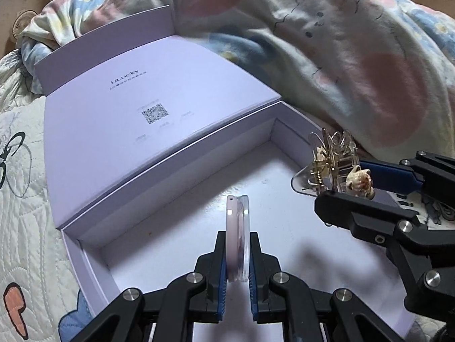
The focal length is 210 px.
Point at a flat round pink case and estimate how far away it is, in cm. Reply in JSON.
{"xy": [237, 243], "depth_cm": 9.2}
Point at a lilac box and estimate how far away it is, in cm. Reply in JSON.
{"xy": [79, 259], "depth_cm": 10.5}
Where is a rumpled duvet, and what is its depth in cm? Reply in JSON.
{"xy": [354, 58], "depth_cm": 18.4}
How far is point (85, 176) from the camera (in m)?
0.122
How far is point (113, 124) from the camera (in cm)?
14.8
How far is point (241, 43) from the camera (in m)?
0.227
